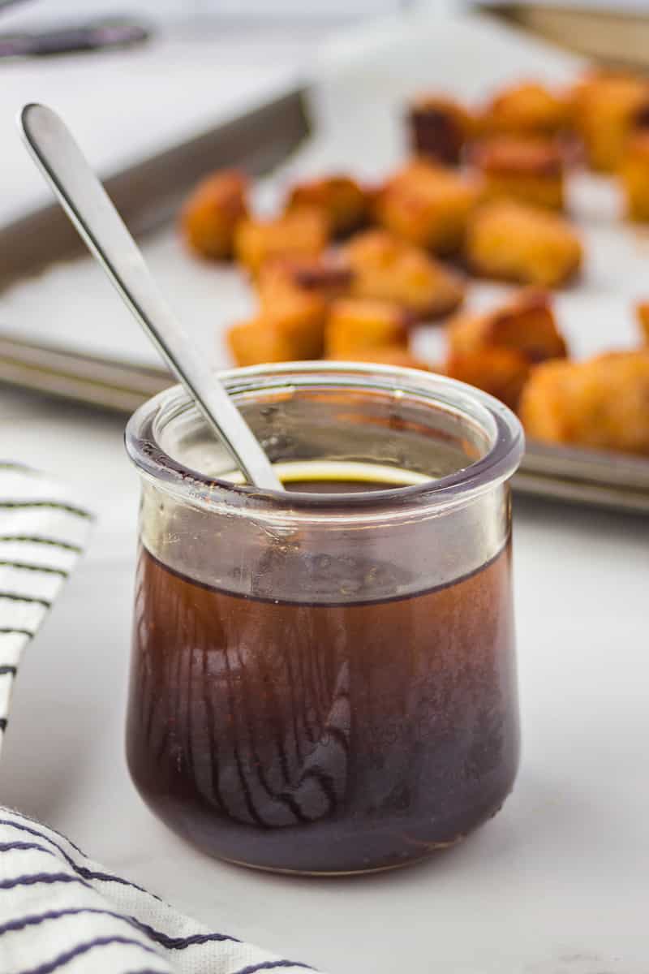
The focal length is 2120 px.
The distance separating the metal spoon at x=138, y=282 and the brown sauce in jar at x=323, y=713 is roughly 88mm.
To fit around the brown sauce in jar at x=323, y=713, the fingers should spread 71mm.
For the clear glass jar at x=325, y=619, the width is 69mm.
